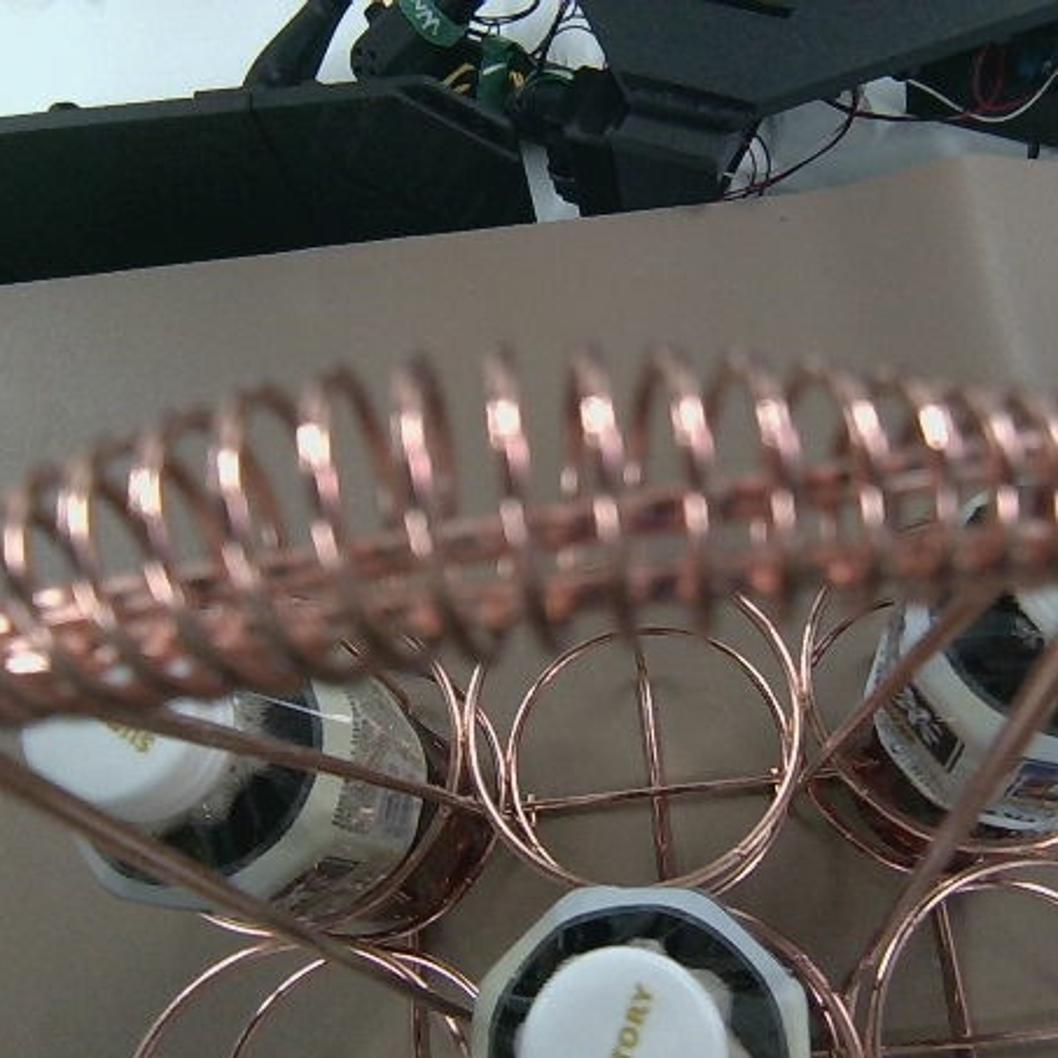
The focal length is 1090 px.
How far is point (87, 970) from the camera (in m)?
0.375
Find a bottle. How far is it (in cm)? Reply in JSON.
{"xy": [636, 1005], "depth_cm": 15.5}
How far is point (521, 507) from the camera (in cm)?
8.6
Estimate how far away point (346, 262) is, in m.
0.482
